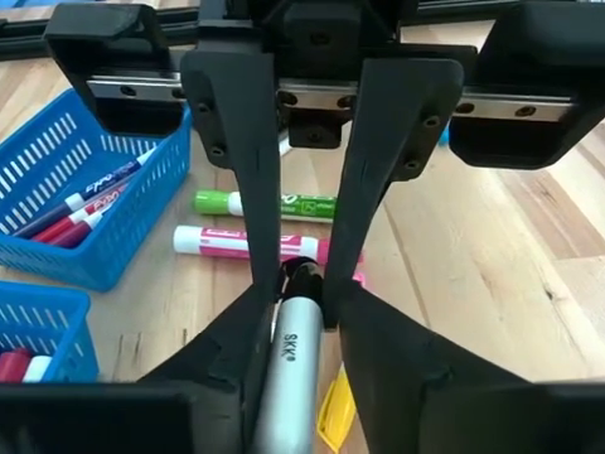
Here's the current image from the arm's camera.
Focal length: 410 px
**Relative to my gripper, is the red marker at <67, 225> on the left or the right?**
left

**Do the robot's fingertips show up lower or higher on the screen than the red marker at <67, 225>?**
lower

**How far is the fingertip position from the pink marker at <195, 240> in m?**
0.16 metres

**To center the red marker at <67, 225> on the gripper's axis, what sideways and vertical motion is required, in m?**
0.15 metres to the left, 0.04 metres down

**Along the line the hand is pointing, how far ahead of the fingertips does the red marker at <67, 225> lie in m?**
0.17 metres

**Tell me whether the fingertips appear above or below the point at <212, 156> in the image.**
below

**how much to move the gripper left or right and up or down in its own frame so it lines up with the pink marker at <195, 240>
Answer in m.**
0.06 metres to the left, 0.04 metres down

